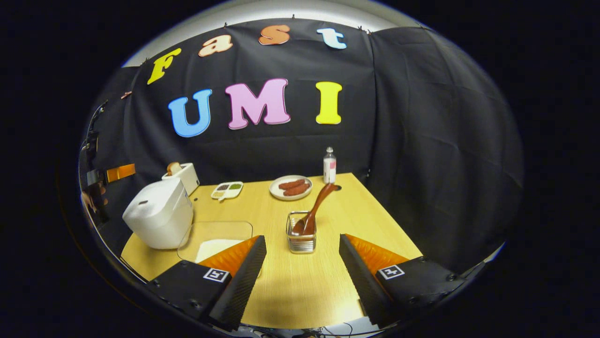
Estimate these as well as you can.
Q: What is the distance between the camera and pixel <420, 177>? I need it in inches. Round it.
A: 26 inches
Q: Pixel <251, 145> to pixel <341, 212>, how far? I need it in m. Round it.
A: 0.64 metres
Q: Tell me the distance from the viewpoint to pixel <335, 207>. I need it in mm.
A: 562 millimetres
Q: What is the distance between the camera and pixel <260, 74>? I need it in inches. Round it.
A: 26 inches
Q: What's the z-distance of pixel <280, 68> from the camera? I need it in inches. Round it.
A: 26 inches
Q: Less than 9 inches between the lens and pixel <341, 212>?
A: no
